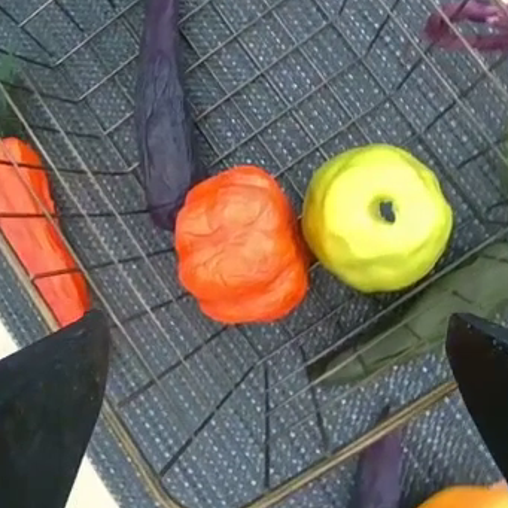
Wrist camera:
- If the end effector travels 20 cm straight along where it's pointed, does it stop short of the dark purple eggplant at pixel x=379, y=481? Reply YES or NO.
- NO.
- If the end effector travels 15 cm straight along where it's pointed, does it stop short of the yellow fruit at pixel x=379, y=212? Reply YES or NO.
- NO.
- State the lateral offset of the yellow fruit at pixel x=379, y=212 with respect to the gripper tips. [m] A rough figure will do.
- Right by 0.05 m.
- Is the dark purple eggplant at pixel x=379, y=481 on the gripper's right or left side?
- Right.
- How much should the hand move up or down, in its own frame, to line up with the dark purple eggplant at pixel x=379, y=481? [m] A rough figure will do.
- Down by 0.15 m.
